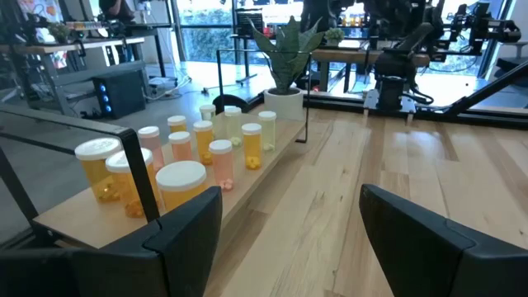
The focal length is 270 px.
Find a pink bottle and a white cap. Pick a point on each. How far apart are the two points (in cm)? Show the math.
Pink bottle: pixel (220, 148), depth ≈ 30.4 cm
White cap: pixel (180, 176), depth ≈ 24.8 cm
Gap across the image ≈ 3.9 cm
Depth gap = 30.4 - 24.8 = 5.6 cm
Straight-line distance = √(gap across the image² + depth gap²) = √(3.9² + 5.6²) = 6.8 cm
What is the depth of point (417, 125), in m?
0.633
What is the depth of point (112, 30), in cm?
301.8
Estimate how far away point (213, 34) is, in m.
3.638
